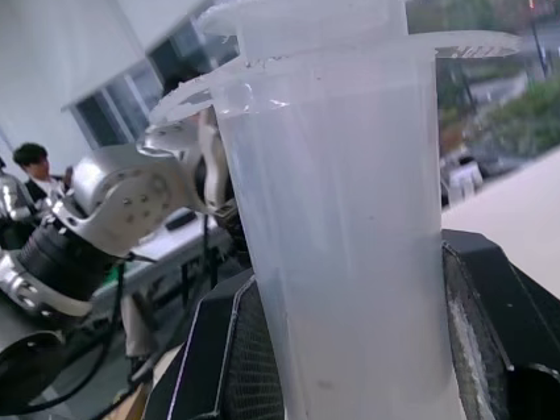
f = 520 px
How distant is the surface at (444, 357) from the surface at (335, 119)? (Unit: centimetres) A rough figure will do. -> ~4 centimetres
At which pixel can you see the syringe, and how far away, in centimetres? -> (339, 261), 8 centimetres
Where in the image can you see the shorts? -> Not found
